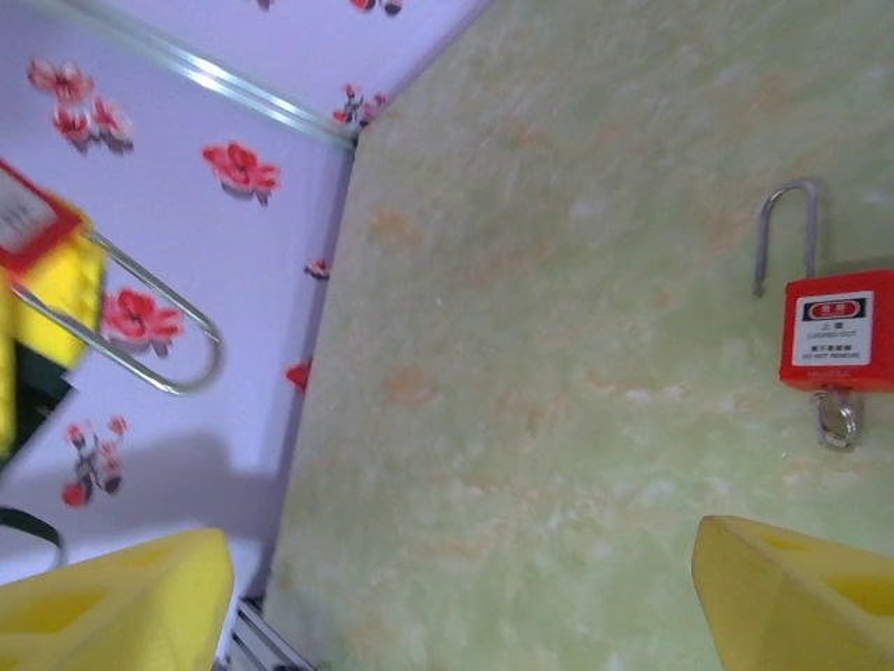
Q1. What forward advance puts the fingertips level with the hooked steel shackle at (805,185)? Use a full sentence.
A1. The remaining forward travel before the fingers are even with the hooked steel shackle at (805,185) is 7.8 in.

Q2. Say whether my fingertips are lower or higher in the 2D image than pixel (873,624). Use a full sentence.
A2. In the 2D image, the fingertips appear higher than pixel (873,624).

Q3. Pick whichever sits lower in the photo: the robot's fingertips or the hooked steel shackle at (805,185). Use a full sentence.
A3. In the photo, the robot's fingertips appear lower than the hooked steel shackle at (805,185).

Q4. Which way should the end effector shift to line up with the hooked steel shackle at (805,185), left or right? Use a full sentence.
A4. With the gripper as reference, the hooked steel shackle at (805,185) sits to the right.

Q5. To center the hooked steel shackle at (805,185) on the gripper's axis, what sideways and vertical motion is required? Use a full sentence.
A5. The sideways and vertical offset from the gripper's axis to the hooked steel shackle at (805,185) is 6.7 in to the right and 1.2 in up.

